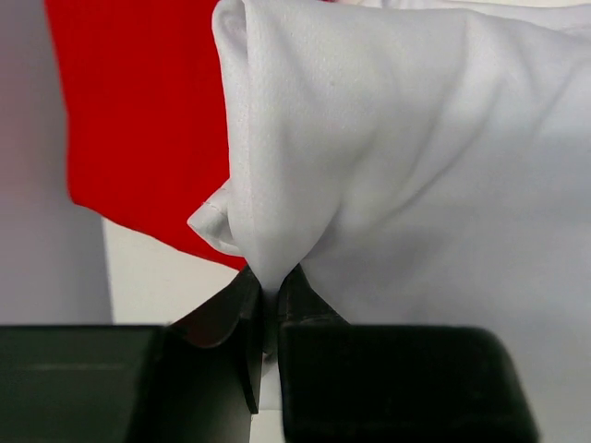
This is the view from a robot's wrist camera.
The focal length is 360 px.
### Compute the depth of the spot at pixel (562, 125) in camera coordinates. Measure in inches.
The distance between the lens and the spot at pixel (562, 125) is 6.0 inches.

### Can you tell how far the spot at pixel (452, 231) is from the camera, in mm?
The camera sees the spot at pixel (452, 231) at a depth of 179 millimetres.

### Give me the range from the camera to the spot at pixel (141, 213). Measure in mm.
The distance between the lens and the spot at pixel (141, 213) is 313 millimetres.

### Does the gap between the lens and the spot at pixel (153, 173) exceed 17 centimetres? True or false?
true

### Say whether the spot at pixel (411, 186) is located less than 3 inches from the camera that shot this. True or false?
false

